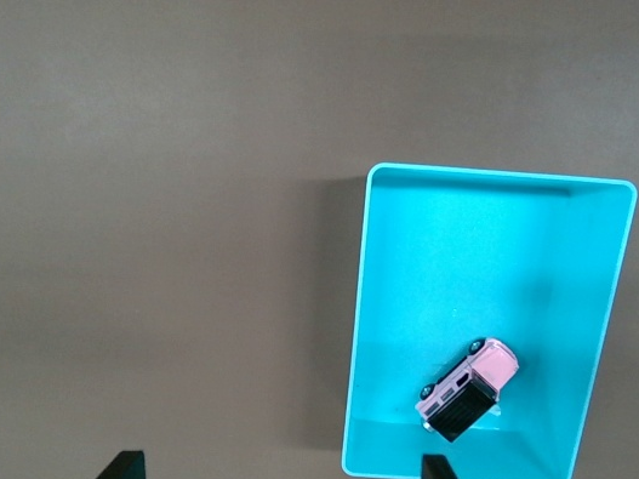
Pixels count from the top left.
Report the distance the turquoise bin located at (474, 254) lies ahead of the fingertips along the gripper's heading.
[A] 0.113 meters
[B] 0.669 meters
[C] 0.204 meters
[D] 0.369 meters
Answer: D
Which way is the turquoise bin, left or right of the gripper jaws?
[A] left
[B] right
Answer: B
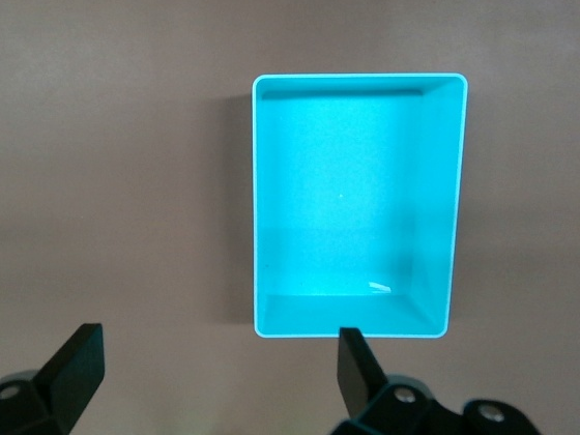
Report the distance the turquoise bin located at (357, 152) lies ahead of the fingertips along the gripper's heading.
[A] 0.601 meters
[B] 0.395 meters
[C] 0.915 meters
Answer: B
Which way is the turquoise bin, left or right of the gripper jaws?
[A] left
[B] right
Answer: B
